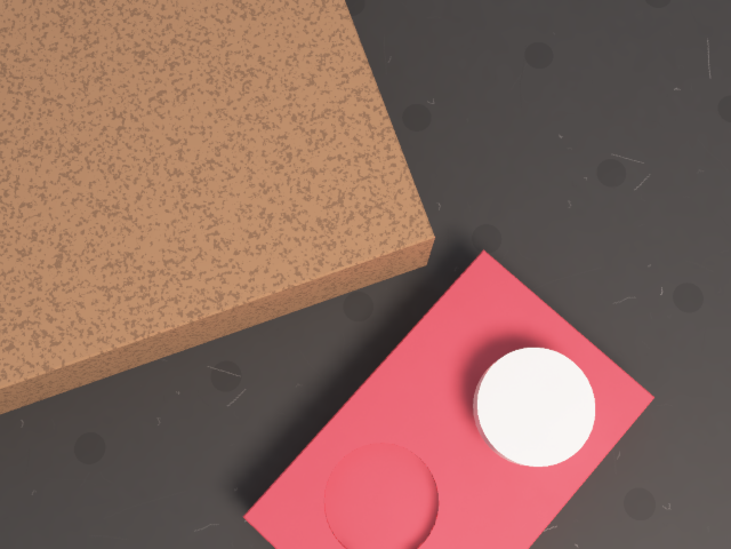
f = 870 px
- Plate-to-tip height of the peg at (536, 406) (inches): 0.5
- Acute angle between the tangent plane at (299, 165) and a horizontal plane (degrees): 0
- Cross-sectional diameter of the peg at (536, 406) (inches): 1.7
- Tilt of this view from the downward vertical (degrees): 11
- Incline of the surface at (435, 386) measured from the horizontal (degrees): 0
